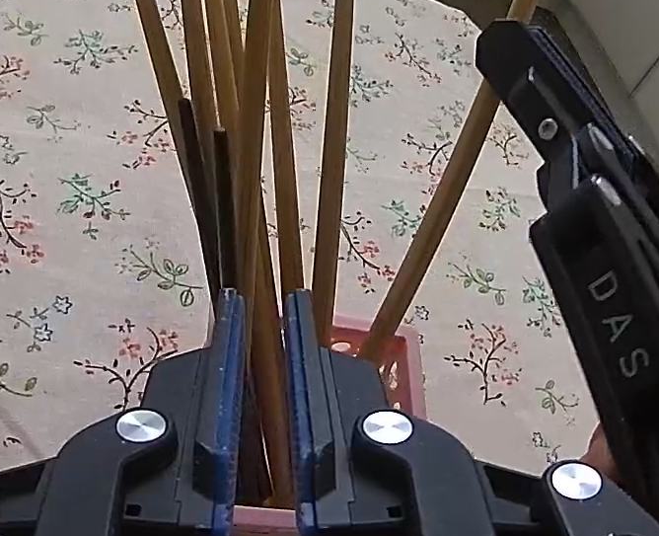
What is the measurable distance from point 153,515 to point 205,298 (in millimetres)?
248

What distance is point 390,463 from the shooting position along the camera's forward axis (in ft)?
0.256

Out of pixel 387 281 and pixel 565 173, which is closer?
pixel 565 173

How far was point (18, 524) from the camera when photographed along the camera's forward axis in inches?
2.60

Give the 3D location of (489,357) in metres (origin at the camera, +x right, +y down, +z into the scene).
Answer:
(0.098, 0.057, 0.363)

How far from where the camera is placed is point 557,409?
0.361 m

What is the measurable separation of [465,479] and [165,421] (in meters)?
0.041

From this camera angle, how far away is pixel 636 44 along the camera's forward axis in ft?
3.493

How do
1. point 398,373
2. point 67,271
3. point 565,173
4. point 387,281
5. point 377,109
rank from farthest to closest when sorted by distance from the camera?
point 377,109 → point 387,281 → point 67,271 → point 398,373 → point 565,173

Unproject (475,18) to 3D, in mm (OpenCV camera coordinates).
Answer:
(316, -507, 1169)

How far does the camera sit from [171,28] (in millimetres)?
413

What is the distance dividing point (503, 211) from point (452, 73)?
0.496 feet

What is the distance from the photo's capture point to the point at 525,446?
33.7cm

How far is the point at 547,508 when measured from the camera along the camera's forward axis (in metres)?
0.070

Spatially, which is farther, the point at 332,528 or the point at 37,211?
the point at 37,211

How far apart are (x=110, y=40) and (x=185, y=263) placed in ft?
0.607

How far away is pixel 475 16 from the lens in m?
1.174

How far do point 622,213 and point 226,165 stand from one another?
0.286ft

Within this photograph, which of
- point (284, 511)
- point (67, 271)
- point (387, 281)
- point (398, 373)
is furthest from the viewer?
point (387, 281)

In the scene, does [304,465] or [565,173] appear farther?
[565,173]

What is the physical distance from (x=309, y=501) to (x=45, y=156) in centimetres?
30.5

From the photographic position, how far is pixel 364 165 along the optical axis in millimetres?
414

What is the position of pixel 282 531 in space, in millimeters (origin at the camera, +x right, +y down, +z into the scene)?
(-12, 82, 175)
